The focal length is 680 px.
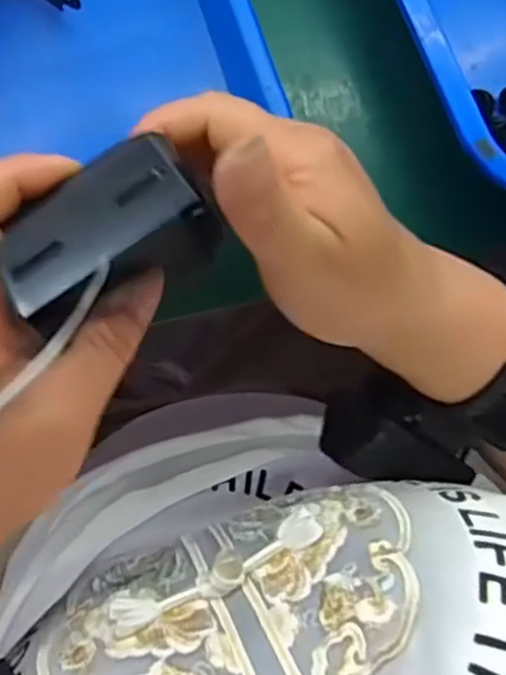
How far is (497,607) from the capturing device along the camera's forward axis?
235 millimetres

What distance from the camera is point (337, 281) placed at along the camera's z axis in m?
0.224

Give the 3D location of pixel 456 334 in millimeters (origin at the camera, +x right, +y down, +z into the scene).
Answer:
(70, -4, 258)

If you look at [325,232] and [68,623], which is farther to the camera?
[68,623]

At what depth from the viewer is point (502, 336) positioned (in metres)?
0.270

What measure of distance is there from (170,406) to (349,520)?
0.278 metres

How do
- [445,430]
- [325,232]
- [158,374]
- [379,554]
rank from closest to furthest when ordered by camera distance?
[325,232] → [379,554] → [445,430] → [158,374]

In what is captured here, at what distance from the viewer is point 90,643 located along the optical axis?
9.63 inches

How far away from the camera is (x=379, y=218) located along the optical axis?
0.228m

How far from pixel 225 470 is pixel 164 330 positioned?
0.183 metres

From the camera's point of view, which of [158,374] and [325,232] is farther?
[158,374]

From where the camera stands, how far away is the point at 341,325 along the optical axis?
23.9 centimetres

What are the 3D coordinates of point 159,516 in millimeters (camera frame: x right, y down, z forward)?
(-44, 77, 322)

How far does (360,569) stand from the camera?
246 millimetres

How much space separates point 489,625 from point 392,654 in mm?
31

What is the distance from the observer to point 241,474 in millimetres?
335

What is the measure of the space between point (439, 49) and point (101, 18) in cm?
16.8

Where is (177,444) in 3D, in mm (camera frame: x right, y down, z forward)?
(-50, 64, 449)

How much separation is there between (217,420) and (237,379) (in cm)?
3.3

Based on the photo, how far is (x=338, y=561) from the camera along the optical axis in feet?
0.831

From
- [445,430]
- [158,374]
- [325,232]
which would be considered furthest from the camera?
[158,374]
